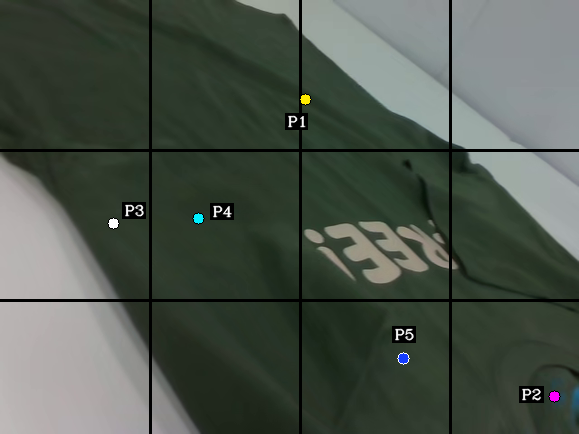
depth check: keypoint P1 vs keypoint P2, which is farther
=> keypoint P1
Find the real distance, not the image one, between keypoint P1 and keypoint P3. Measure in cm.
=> around 33.4 centimeters
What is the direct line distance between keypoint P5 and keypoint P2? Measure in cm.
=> around 10.6 centimeters
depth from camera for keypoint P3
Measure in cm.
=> around 27.0 centimeters
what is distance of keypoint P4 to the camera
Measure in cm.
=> around 30.9 centimeters
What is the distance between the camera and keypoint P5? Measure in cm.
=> around 29.3 centimeters
